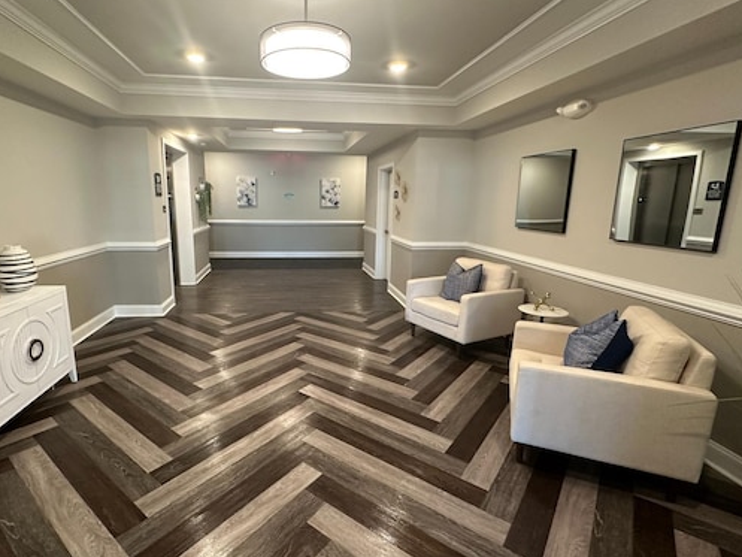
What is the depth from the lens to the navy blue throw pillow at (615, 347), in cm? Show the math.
Edge pixels: (626, 320), (593, 370)
Actual span across the view ≈ 32.4 cm
Apparent span = √((626 − 593)² + (370 − 320)²) = 60 px
Focal length ≈ 370 px
Depth = focal length × actual span ÷ apparent span = 370 × 32.4 ÷ 60 = 199.8 cm
